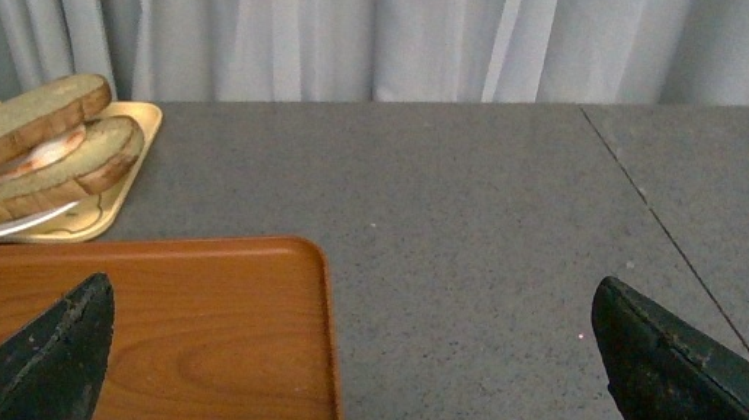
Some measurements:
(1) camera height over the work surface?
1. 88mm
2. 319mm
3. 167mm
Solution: 2
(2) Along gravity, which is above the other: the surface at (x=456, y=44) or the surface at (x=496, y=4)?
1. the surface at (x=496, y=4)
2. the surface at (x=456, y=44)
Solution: 1
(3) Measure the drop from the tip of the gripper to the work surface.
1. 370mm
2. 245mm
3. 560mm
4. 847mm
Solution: 2
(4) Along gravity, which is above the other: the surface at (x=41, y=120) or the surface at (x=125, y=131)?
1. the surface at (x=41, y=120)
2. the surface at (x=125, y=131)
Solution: 1
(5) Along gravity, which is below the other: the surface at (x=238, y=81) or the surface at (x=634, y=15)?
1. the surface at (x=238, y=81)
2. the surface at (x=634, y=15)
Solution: 1
